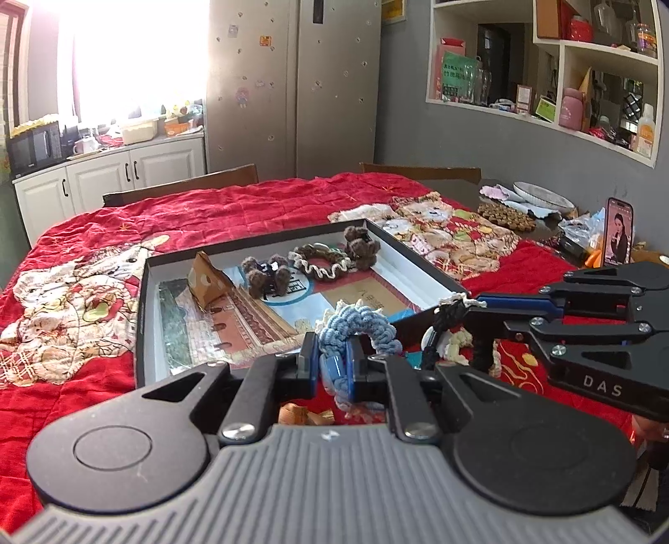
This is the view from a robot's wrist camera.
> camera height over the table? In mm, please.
approximately 218 millimetres
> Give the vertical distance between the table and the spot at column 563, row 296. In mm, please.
approximately 127 millimetres
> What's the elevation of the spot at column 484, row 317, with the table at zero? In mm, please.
approximately 108 millimetres
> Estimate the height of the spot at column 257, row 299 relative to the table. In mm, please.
approximately 0 millimetres
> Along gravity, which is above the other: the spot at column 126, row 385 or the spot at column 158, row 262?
the spot at column 158, row 262
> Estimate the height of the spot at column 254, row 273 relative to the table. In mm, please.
approximately 35 millimetres
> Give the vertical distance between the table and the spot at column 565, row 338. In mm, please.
approximately 130 millimetres
